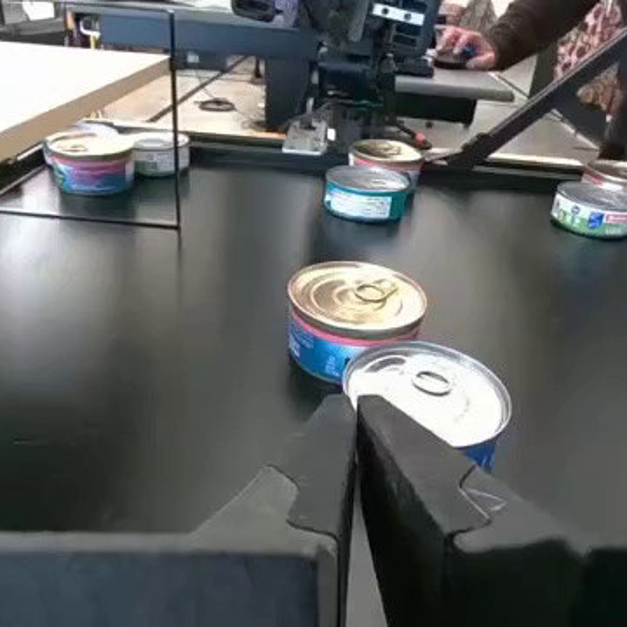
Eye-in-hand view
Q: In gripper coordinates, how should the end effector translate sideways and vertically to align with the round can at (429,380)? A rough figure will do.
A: Right by 6 cm, down by 8 cm
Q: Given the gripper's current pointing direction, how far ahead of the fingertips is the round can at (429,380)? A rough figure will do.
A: Approximately 17 cm
